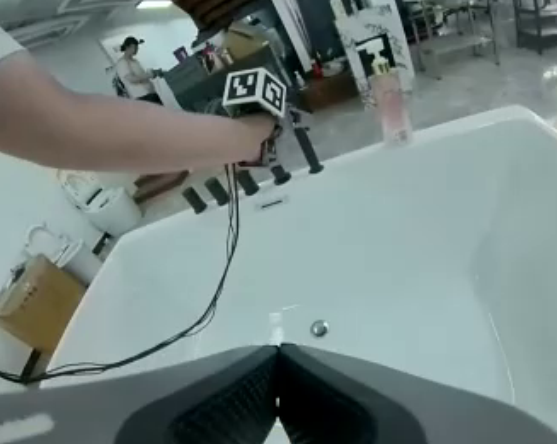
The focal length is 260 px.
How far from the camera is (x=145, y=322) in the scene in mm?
922

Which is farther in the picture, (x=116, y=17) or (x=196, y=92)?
(x=116, y=17)

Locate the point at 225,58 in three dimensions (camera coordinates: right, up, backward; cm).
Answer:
(-54.1, 166.4, -234.4)

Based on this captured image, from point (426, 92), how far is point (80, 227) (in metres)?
3.837

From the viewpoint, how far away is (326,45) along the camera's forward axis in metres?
2.369

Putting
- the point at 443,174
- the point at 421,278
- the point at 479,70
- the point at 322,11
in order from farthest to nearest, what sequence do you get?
the point at 322,11
the point at 479,70
the point at 421,278
the point at 443,174

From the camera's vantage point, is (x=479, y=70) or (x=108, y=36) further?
(x=108, y=36)

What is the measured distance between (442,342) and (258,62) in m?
2.270

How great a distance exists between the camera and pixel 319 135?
2.216 meters

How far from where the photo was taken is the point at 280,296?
0.920 m

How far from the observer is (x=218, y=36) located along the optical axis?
2.885 metres

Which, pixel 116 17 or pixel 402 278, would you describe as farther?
pixel 116 17

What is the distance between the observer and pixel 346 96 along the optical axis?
8.141ft

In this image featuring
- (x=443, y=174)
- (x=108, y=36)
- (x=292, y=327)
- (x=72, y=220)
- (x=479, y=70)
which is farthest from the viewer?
(x=108, y=36)

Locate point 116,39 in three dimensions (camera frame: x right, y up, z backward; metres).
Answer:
(-2.736, 3.075, -3.401)

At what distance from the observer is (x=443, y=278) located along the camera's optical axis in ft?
2.387

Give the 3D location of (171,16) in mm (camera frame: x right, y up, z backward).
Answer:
(-2427, 4640, -4655)

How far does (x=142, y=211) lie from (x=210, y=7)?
331.8 cm

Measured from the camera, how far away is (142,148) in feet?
0.914

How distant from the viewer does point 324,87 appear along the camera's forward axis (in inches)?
96.36

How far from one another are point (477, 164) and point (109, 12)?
5.433 m

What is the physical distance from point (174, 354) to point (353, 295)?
2.450 feet

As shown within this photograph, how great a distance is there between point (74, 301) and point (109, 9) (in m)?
4.422
